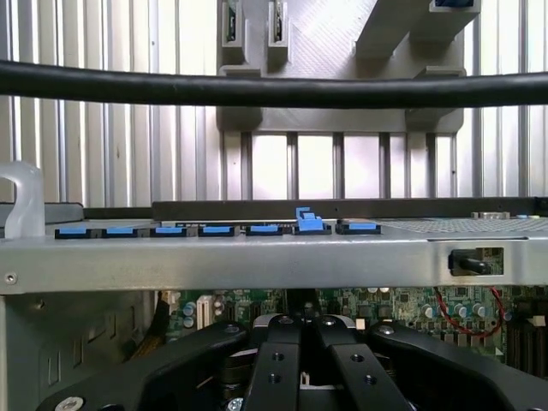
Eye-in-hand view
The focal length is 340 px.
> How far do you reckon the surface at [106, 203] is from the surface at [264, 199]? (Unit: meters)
approximately 0.136 m
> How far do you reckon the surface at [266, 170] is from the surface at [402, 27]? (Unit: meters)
approximately 0.147 m
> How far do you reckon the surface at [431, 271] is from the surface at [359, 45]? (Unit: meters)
approximately 0.218 m
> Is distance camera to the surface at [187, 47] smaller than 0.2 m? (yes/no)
no
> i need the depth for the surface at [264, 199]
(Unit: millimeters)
approximately 290 mm
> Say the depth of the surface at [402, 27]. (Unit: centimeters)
approximately 23.7 cm
